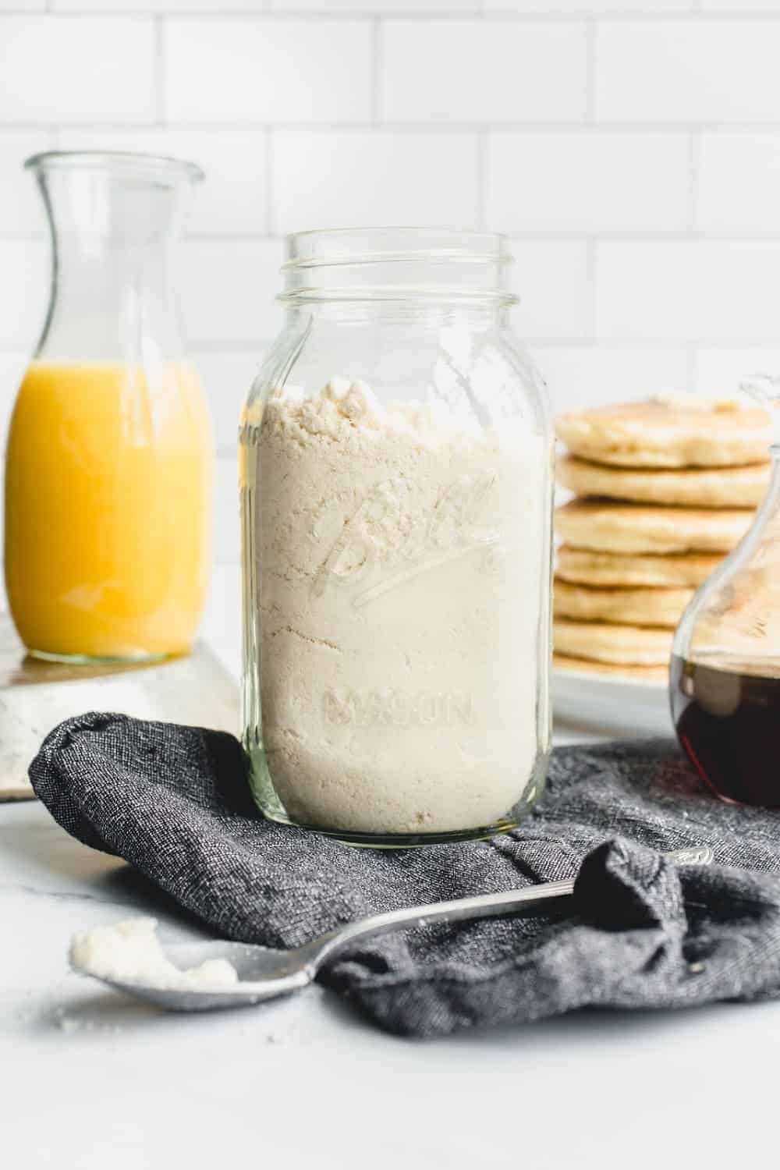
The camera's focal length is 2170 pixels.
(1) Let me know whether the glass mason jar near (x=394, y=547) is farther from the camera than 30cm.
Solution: yes
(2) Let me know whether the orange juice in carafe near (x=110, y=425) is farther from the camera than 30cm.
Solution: yes
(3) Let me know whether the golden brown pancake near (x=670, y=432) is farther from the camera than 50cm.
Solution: yes
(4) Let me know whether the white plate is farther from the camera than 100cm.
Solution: no
